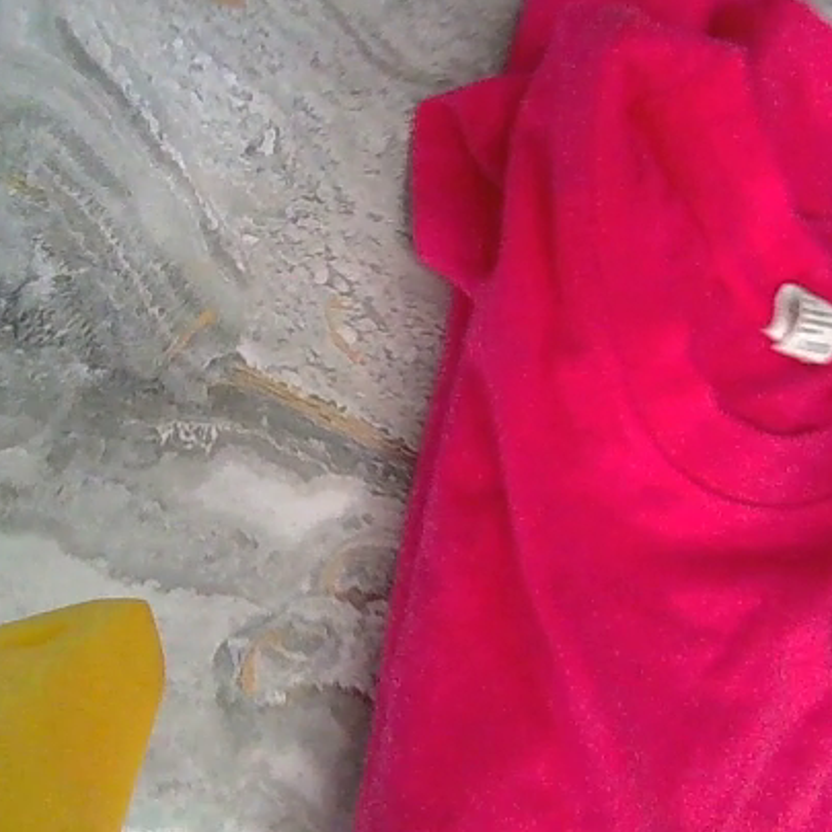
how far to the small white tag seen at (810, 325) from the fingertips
6.6 inches

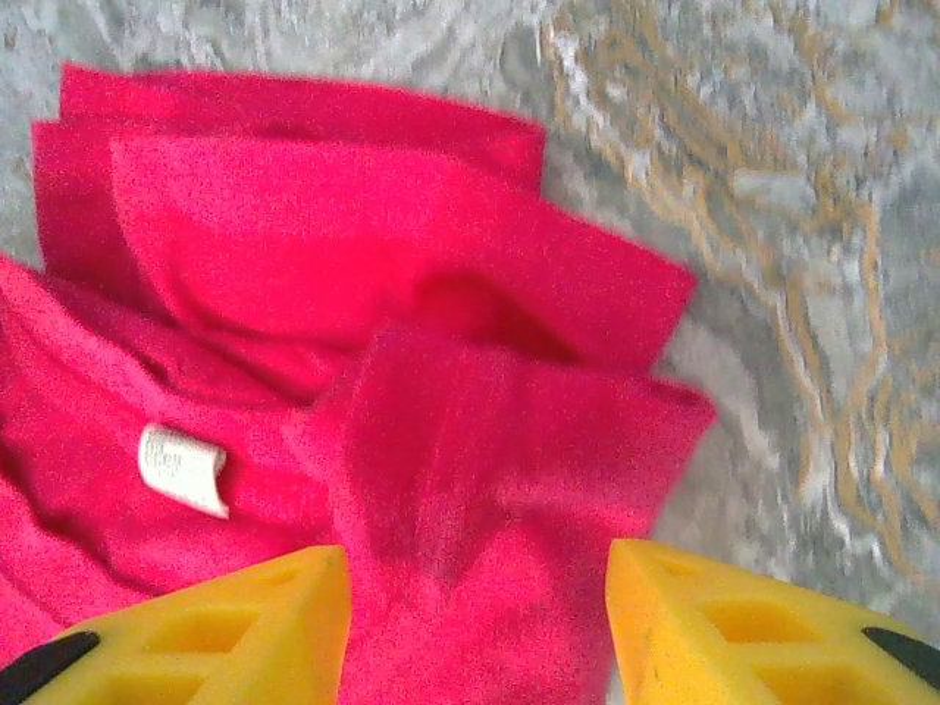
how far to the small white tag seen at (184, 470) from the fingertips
3.4 inches

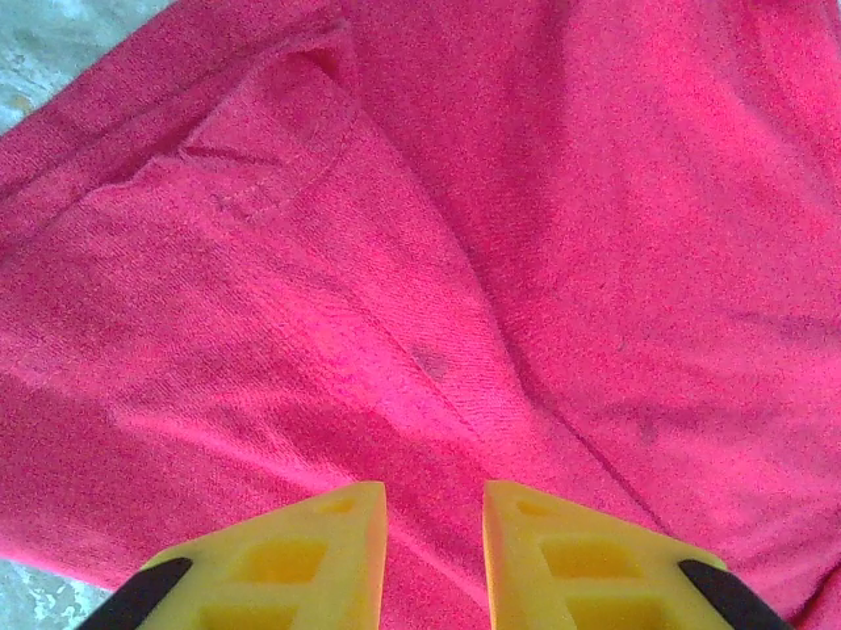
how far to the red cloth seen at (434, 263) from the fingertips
2.8 inches

